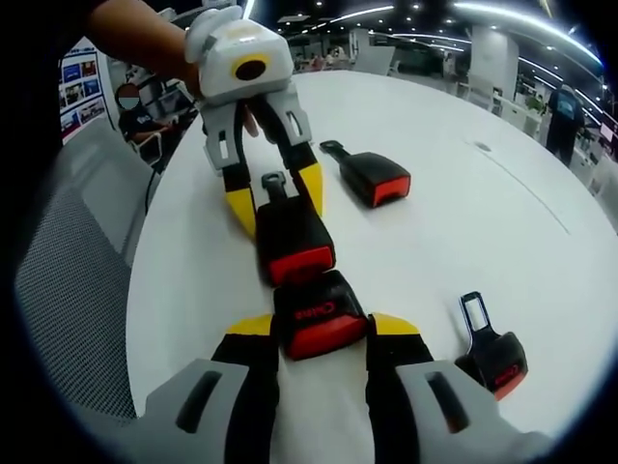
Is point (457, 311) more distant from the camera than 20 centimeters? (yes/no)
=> No.
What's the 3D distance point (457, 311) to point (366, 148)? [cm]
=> 25.1 centimeters.
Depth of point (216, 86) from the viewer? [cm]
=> 11.0 centimeters.
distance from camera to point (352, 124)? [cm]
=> 36.3 centimeters.
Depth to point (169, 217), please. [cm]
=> 21.8 centimeters.
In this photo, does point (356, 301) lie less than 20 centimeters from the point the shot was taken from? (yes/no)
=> Yes.
